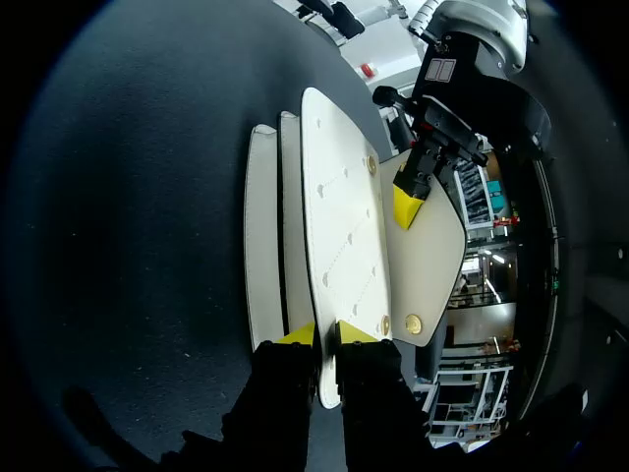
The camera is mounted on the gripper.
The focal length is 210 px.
depth reading for pixel (426, 213) - 0.164 m
depth reading for the panel located at (339, 226) - 0.124 m
depth reading for pixel (342, 285) - 0.119 m
depth reading for pixel (345, 282) - 0.122 m
depth reading for pixel (329, 122) - 0.132 m
